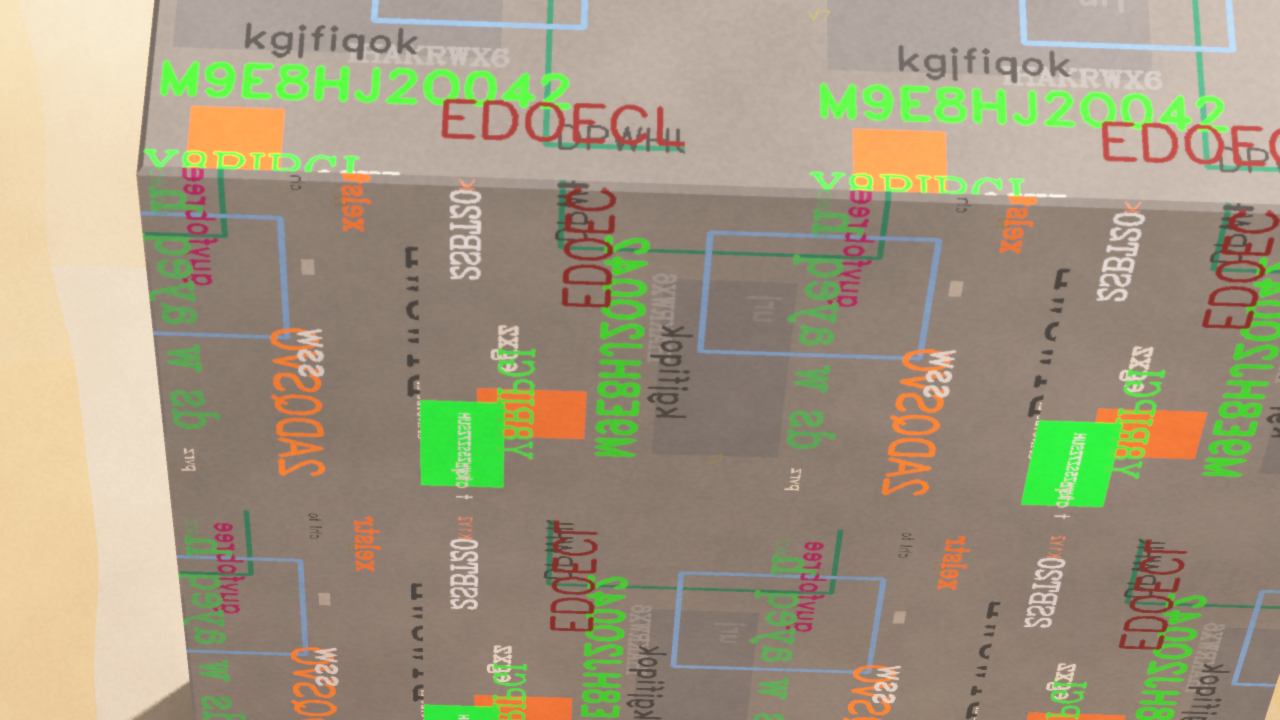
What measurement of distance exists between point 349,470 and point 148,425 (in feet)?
0.631

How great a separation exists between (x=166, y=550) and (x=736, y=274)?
233 millimetres

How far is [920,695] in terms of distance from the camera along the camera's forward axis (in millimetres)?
590

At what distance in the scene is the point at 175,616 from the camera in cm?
71.0

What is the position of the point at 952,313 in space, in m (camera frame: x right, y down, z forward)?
(0.038, -0.006, 0.513)

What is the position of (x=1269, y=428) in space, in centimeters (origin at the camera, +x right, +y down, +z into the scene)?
(7.9, 0.9, 53.3)

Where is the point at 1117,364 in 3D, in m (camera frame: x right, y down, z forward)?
(0.059, 0.001, 0.521)

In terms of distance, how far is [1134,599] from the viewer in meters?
0.568

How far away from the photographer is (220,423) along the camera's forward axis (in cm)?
53.5

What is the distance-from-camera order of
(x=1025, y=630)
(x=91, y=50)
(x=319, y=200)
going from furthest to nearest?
(x=91, y=50)
(x=1025, y=630)
(x=319, y=200)

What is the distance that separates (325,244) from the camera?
503 millimetres

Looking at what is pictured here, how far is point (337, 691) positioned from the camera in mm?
592

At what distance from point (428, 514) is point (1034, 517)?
7.9 centimetres

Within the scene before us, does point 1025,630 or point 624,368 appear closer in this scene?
point 624,368

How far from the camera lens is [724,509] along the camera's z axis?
55.1cm

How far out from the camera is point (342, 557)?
0.562m

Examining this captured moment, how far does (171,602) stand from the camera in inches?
27.99

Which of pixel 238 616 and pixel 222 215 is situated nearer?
pixel 222 215

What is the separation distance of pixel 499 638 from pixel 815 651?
0.143 feet

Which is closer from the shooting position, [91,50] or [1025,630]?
[1025,630]

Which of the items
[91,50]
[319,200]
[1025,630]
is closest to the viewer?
[319,200]

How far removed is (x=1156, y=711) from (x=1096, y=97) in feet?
0.403

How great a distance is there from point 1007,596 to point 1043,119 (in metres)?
0.091
